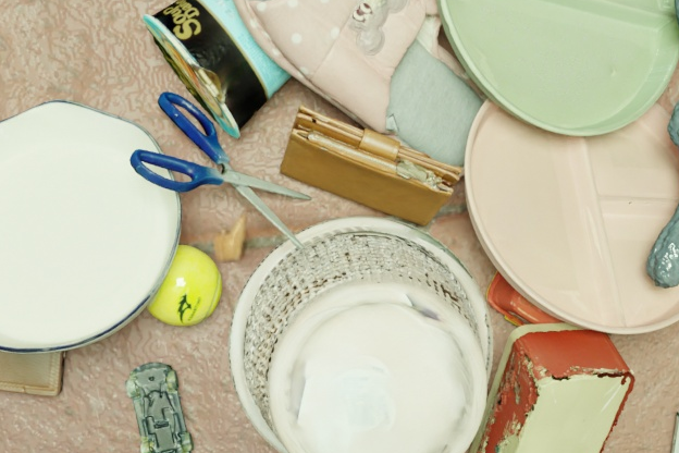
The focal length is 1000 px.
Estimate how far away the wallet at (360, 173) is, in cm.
78.0
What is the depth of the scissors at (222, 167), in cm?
77.3
